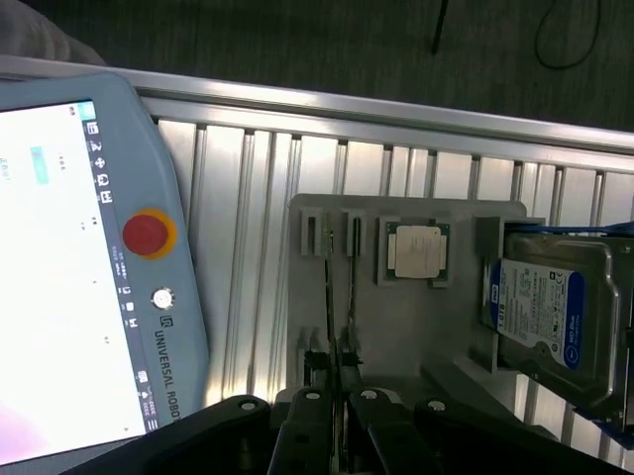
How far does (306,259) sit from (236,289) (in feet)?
0.216

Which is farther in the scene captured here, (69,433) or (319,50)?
(319,50)

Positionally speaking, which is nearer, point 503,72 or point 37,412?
point 37,412

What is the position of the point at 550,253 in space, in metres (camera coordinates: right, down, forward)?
(0.153, 0.008, 0.252)

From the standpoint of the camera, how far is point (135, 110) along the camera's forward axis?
0.289 meters

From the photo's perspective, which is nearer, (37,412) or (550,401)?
(37,412)

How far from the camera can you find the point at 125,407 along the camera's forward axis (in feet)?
0.992

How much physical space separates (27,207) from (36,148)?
44mm

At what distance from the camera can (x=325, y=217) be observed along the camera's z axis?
0.327 meters

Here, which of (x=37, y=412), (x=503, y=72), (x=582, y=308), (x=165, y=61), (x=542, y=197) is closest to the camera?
(x=582, y=308)

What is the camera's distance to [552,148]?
13.72 inches

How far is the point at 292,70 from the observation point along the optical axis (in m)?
1.130

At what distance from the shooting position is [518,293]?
283 millimetres

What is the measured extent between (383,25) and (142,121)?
108.1 centimetres

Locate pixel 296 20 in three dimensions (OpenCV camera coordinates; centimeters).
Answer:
(-5.7, -64.9, 113.1)

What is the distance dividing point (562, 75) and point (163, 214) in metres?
1.369

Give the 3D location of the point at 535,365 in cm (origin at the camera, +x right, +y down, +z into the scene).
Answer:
(14.9, 8.4, 26.2)

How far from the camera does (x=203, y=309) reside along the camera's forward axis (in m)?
0.331

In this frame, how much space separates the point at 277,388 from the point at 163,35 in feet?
3.670

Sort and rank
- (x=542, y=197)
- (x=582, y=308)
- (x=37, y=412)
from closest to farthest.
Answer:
(x=582, y=308) < (x=37, y=412) < (x=542, y=197)

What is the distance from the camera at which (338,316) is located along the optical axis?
0.331m

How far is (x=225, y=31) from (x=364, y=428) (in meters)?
1.244

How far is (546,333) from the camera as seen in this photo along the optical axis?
252mm
